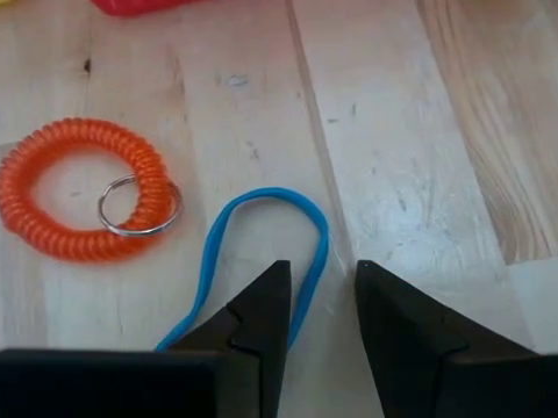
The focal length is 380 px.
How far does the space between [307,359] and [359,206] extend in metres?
0.048

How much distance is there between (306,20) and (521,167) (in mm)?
89

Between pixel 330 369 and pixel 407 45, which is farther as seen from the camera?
pixel 407 45

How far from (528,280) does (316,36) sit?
0.106 m

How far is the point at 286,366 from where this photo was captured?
0.107 m

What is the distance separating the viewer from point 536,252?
11.1 centimetres

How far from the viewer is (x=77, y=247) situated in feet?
0.373

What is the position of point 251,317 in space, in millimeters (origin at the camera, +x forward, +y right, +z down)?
(70, -5, 20)

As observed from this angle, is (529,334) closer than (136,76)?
Yes

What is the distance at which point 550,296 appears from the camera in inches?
4.25

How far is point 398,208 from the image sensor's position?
117 millimetres

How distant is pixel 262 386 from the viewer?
6.2cm

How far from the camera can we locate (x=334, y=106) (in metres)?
0.127

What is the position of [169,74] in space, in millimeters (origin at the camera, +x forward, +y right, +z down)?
(134, -39, -47)

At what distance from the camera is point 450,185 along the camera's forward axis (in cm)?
11.8

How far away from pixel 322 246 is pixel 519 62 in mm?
95

